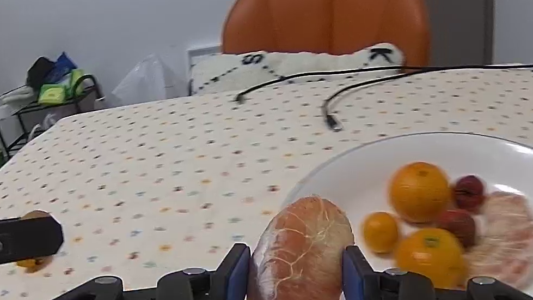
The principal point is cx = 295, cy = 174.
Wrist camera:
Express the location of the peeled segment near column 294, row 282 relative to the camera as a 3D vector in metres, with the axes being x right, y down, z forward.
[-0.002, 0.038, 0.120]
